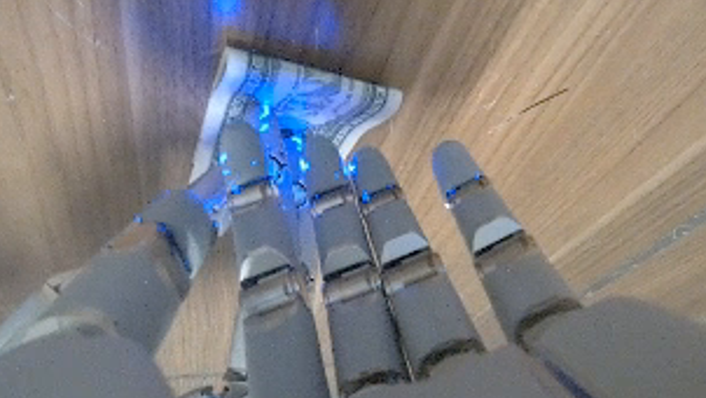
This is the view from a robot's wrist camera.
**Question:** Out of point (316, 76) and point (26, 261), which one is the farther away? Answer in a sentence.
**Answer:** Point (26, 261) is further away.

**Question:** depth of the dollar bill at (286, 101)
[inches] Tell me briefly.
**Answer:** Around 7.8 inches.

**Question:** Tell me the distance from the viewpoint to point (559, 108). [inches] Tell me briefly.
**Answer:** Close to 9.6 inches.

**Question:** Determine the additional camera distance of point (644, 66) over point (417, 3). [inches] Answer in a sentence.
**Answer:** It's 1.9 inches deeper.

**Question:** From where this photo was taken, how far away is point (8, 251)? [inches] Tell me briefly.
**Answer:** Approximately 10.4 inches.

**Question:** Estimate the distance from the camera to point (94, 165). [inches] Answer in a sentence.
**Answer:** Its depth is about 8.6 inches.

